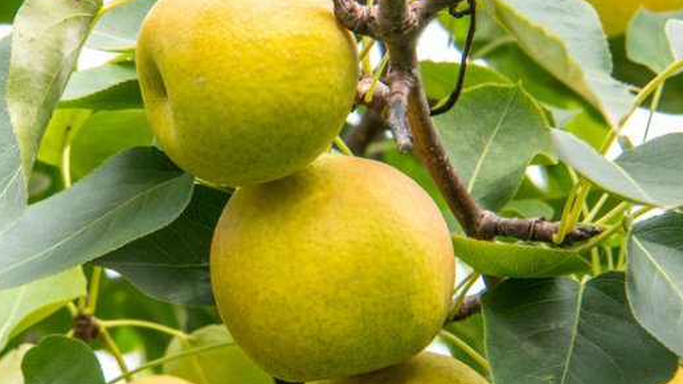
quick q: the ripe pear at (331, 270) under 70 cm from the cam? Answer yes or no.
Yes
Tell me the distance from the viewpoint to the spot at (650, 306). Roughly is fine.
50 cm
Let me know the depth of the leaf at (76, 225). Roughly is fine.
53 cm
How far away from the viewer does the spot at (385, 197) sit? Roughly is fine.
51 cm
